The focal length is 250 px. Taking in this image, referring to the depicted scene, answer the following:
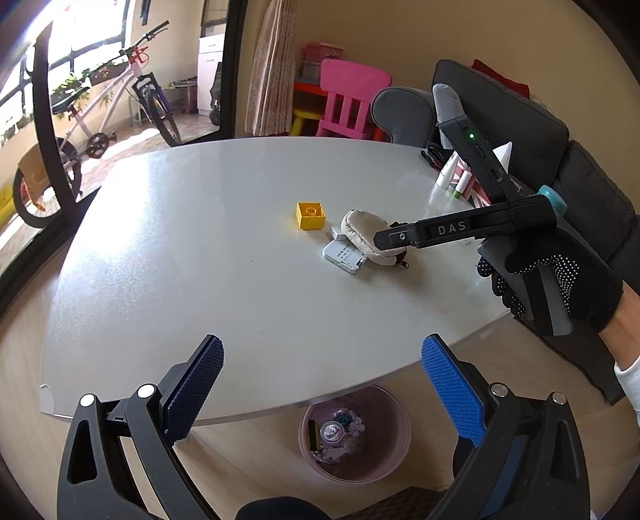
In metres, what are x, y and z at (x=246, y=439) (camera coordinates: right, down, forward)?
(-0.193, 0.422, 0.489)

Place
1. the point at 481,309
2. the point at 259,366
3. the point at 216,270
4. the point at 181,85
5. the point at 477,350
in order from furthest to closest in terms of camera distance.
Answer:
the point at 181,85 > the point at 477,350 > the point at 481,309 > the point at 216,270 > the point at 259,366

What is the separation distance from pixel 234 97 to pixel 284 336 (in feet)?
5.188

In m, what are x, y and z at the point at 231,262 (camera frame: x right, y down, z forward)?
(-0.103, -0.010, 0.263)

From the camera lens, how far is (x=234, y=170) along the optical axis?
1.286 feet

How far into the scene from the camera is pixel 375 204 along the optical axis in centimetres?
38.8

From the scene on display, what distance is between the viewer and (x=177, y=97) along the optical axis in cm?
170.1

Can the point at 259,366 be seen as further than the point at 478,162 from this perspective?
Yes

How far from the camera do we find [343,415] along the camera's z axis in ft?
1.819

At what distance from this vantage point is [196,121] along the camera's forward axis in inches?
66.18

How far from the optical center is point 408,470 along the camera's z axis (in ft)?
1.570

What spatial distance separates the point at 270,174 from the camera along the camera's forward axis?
39.8 centimetres

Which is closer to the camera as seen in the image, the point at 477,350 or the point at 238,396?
the point at 238,396

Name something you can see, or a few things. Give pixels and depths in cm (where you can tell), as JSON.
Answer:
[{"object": "pink chair", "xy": [352, 100], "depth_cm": 101.4}, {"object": "bicycle", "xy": [100, 124]}, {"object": "pink trash bin", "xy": [356, 432], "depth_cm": 51.5}, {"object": "grey sofa", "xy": [540, 132]}, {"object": "pouch", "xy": [366, 234], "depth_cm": 28.7}]

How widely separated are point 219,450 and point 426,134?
1113 millimetres

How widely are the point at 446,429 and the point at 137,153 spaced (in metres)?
2.278

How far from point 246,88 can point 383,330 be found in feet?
5.015

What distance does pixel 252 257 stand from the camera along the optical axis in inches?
10.77
